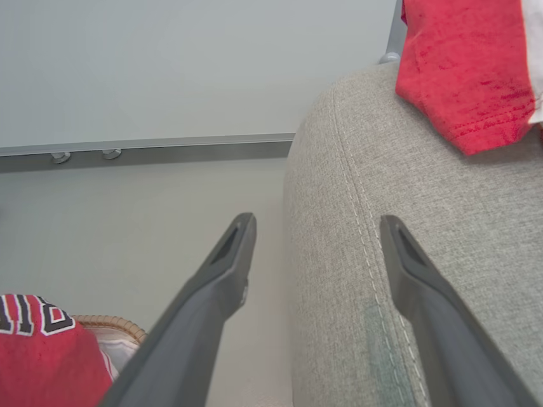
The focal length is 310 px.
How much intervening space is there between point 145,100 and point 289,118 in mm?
258

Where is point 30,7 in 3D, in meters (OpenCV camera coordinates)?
(-0.338, -0.274, 0.449)

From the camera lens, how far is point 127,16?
0.462 meters

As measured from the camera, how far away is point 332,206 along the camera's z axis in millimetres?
192

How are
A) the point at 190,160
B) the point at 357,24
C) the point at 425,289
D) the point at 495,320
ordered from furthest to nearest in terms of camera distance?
the point at 190,160
the point at 357,24
the point at 495,320
the point at 425,289

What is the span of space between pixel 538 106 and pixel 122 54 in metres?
0.551

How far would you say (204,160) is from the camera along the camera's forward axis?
2.261 feet

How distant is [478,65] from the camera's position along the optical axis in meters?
0.155

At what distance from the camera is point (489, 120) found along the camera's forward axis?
0.480 feet

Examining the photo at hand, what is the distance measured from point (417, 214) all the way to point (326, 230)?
0.056 meters

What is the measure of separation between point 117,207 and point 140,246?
111 millimetres

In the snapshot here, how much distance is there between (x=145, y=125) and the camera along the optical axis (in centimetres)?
60.4

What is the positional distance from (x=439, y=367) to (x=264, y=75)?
539 millimetres

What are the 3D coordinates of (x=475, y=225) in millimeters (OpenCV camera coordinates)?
(95, 10, 136)

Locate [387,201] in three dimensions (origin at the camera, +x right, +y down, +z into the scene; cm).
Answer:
(6.3, -0.1, 16.4)

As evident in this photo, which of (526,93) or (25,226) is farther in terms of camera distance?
(25,226)

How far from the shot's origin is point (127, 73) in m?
0.527

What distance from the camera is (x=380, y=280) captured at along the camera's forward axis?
5.68 inches

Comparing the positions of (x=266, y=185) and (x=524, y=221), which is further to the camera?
(x=266, y=185)

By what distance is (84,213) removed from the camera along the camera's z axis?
611 mm

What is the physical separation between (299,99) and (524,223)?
1.604 feet

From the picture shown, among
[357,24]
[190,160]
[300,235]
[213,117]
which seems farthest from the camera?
[190,160]
